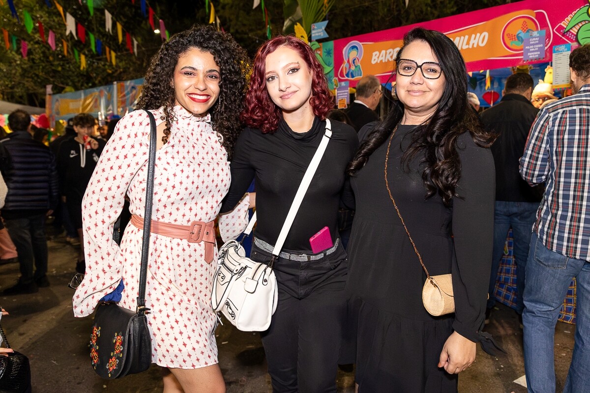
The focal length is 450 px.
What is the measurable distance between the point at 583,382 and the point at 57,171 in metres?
7.36

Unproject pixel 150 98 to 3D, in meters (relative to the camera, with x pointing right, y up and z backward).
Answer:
(-0.75, 0.51, -2.33)

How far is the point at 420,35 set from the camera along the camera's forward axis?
1980 millimetres

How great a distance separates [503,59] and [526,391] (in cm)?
401

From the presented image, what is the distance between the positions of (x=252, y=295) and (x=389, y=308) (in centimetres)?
63

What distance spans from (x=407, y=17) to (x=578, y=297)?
39.2 ft

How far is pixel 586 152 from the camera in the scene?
2.78 metres

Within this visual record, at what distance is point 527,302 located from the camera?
3.03m

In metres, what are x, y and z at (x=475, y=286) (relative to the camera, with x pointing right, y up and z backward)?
(0.72, -0.36, -1.80)

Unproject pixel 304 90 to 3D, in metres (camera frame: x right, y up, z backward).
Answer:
(0.05, 0.54, -2.28)

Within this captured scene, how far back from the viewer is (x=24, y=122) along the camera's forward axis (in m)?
5.94

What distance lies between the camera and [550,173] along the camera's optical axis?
3.02 metres

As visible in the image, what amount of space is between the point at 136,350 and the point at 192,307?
0.33 meters

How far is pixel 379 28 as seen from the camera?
45.3 ft

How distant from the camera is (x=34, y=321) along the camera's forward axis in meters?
5.04

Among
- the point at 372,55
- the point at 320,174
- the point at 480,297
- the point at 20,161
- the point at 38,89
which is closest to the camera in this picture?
the point at 480,297

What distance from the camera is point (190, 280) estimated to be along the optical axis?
2234 millimetres

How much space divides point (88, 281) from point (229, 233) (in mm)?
828

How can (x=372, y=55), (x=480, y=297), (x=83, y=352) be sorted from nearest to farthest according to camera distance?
1. (x=480, y=297)
2. (x=83, y=352)
3. (x=372, y=55)

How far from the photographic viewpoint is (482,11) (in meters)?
5.73

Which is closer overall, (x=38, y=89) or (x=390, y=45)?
(x=390, y=45)
